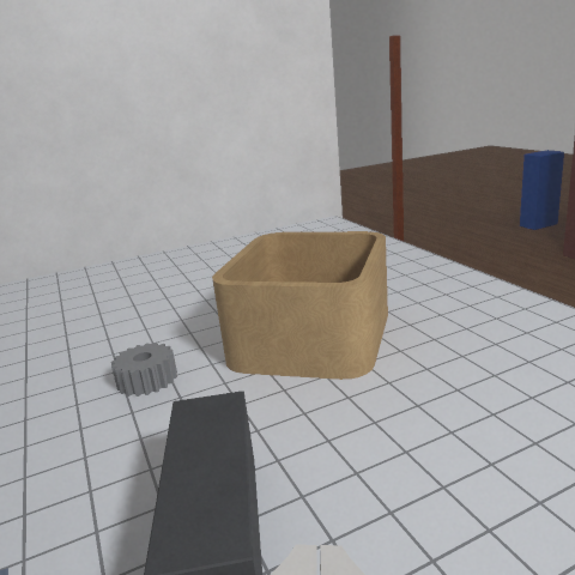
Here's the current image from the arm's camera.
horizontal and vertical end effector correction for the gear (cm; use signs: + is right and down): -12.7, -1.9
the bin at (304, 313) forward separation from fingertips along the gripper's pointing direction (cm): 23.3
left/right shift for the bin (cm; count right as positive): -0.9
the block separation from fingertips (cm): 9.2
